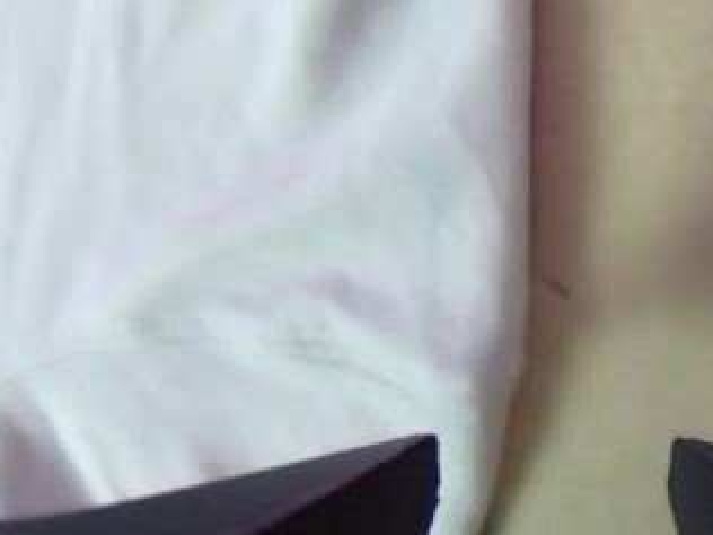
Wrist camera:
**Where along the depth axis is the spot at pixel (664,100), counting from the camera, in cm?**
10.6 cm

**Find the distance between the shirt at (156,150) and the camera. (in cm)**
15.3 cm

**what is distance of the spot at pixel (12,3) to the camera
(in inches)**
6.4 in

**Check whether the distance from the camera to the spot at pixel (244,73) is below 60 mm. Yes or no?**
no

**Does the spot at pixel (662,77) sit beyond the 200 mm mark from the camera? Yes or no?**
no

